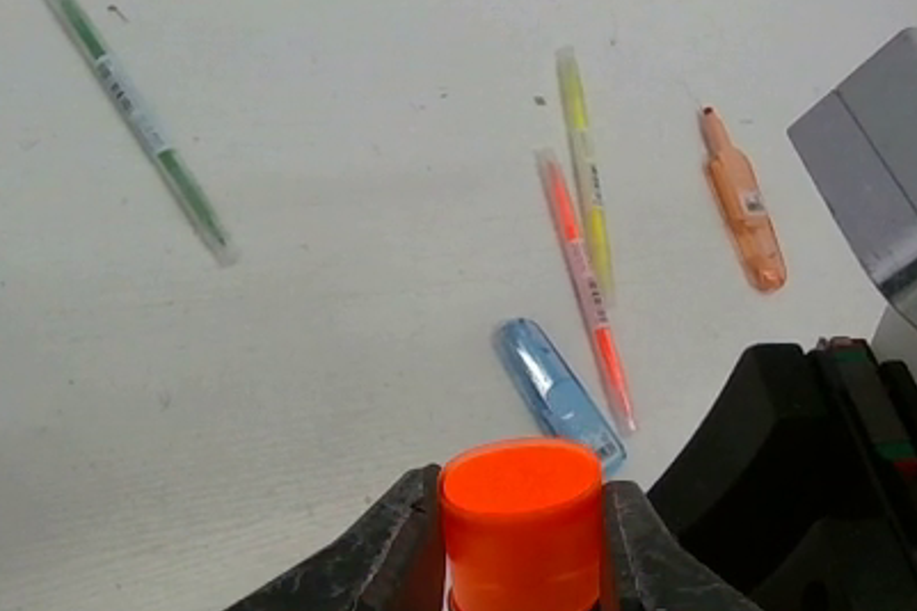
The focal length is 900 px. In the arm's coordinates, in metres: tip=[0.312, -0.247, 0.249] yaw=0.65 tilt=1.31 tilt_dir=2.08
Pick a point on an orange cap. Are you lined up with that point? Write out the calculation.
Orange cap: at (520, 502)
Spot straight below the gripper: (524, 498)
Error right in the image ~ -0.007 m
Error up in the image ~ -0.004 m
Image right, in the arm's axes = (cos(yaw), sin(yaw)) = (cos(0.65), sin(0.65)) = (0.796, 0.605)
Image up, in the arm's axes = (-sin(yaw), cos(yaw)) = (-0.605, 0.796)
Move = error right * image right + error up * image up = -0.007 * (0.796, 0.605) + (-0.004) * (-0.605, 0.796) = (-0.003, -0.007) m
Goal = tip + move = (0.312, -0.247) + (-0.003, -0.007) = (0.309, -0.254) m
Distance to move = sqrt((-0.003)**2 + (-0.007)**2) = 0.008 m
Lined up (within 0.02 m)? 0.008 < 0.02, so yes
